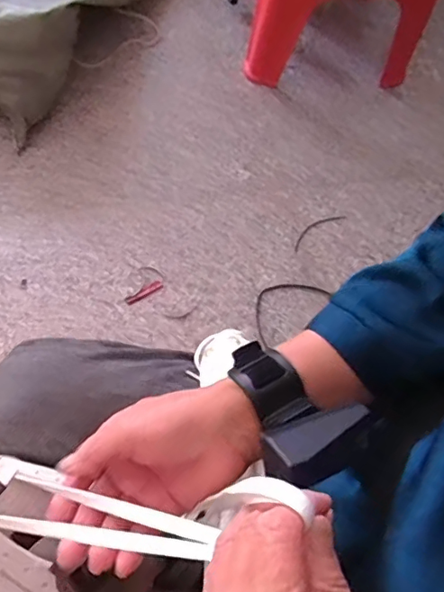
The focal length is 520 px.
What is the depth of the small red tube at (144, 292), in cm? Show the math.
Edge pixels: (125, 302), (163, 282)
True size ≈ 7.9 cm
Apparent size = sqrt((163 - 125)^2 + (302 - 282)^2) = 43 px
Depth = focal length * true size / apparent size = 520 * 7.9 / 43 = 95.5 cm
